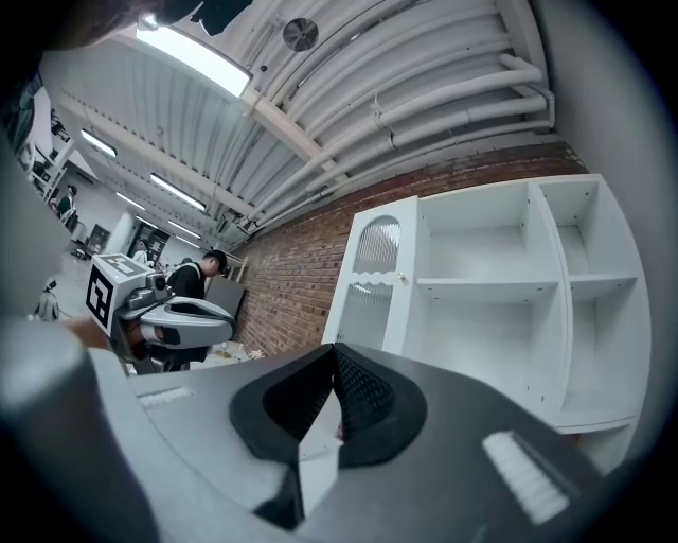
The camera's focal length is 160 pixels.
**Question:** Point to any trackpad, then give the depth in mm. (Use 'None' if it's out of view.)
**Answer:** None

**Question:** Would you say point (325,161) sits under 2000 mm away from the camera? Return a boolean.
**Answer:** True

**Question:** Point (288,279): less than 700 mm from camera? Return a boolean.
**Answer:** False

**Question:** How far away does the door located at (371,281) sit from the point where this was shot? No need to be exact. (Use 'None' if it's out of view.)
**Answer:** 533 mm

